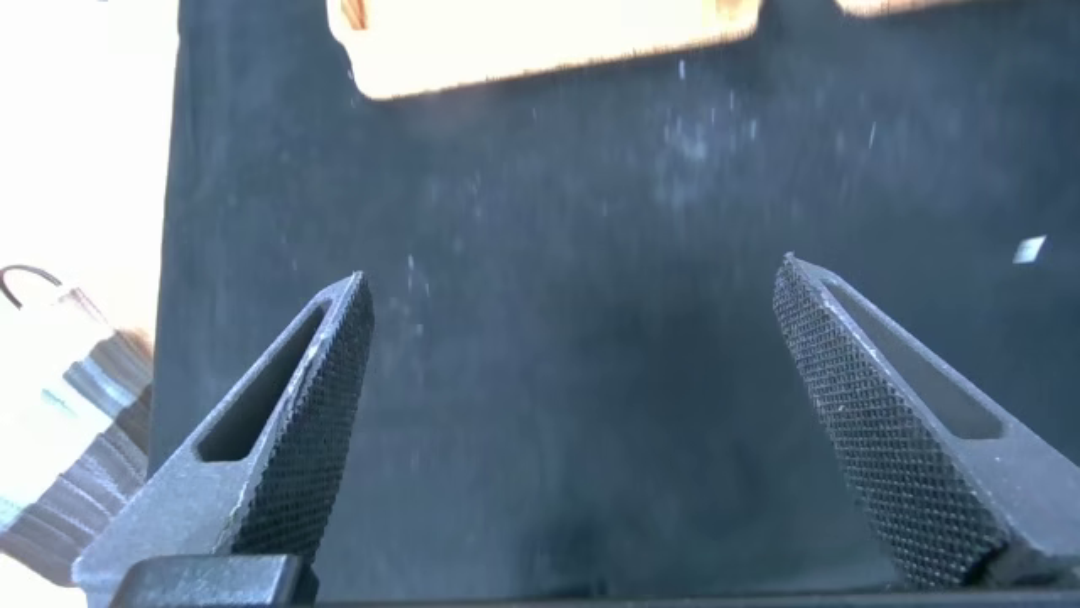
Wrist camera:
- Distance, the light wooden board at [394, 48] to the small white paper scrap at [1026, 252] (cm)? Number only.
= 57.7
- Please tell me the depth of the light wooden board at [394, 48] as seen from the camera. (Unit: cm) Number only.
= 53.5
